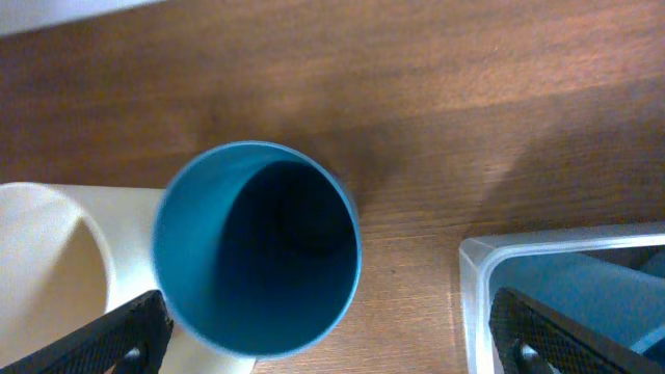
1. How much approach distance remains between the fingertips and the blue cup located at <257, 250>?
About 127mm along the axis.
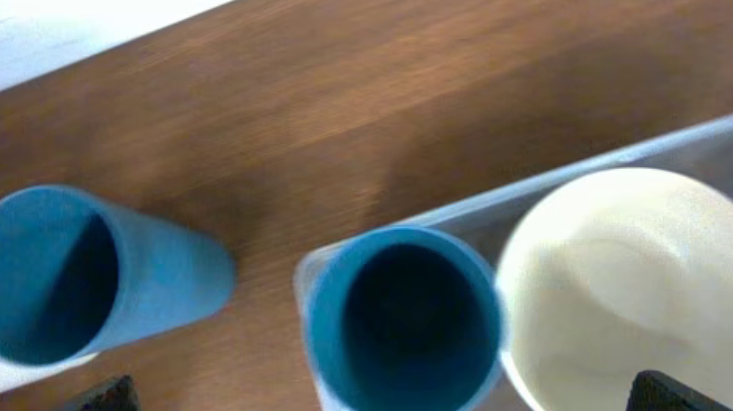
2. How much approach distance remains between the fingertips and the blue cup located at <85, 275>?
About 211mm along the axis.
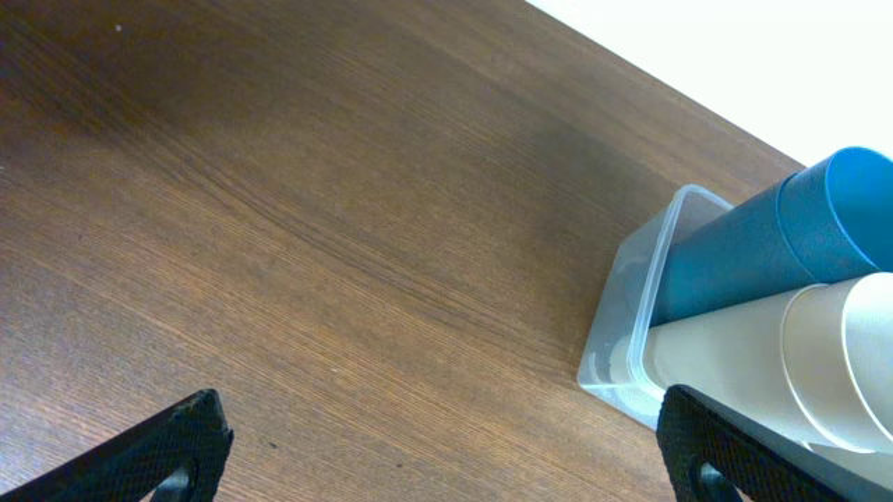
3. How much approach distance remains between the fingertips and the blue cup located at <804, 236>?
About 173mm along the axis.
